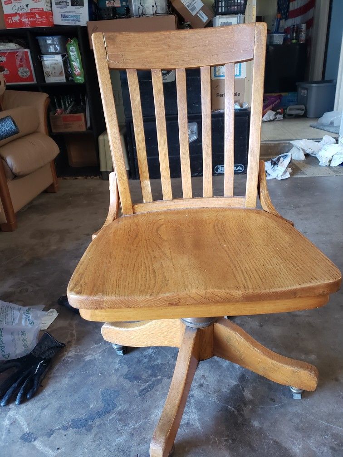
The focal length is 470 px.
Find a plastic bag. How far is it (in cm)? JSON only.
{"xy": [75, 60], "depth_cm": 239.8}
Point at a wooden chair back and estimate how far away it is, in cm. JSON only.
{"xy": [181, 60], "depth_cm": 127.3}
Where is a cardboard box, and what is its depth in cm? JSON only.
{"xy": [133, 25], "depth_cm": 229.2}
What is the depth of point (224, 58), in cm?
126.6
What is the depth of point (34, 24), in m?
2.362
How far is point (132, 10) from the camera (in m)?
2.406
